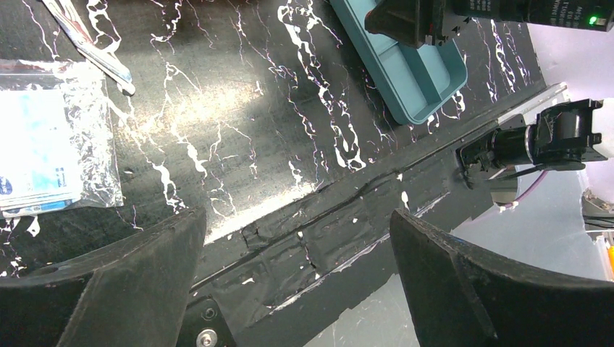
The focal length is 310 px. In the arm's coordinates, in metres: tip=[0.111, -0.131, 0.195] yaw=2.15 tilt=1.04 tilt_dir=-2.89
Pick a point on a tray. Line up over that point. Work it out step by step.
Tray: pixel (420, 79)
Spot straight below the gripper: (210, 206)
Error right in the image ≈ 0.290 m
Error up in the image ≈ 0.178 m
Image right, in the arm's axes = (cos(yaw), sin(yaw)) = (cos(2.15), sin(2.15)) = (-0.547, 0.837)
Image up, in the arm's axes = (-sin(yaw), cos(yaw)) = (-0.837, -0.547)
Move = error right × image right + error up × image up = 0.290 × (-0.547, 0.837) + 0.178 × (-0.837, -0.547) = (-0.308, 0.145) m
New position = tip + move = (0.111, -0.131) + (-0.308, 0.145) = (-0.197, 0.014) m
Length of the move = √((-0.308)² + 0.145²) = 0.340 m
Lined up before moving (within 0.02 m)? 0.340 ≥ 0.02, so no
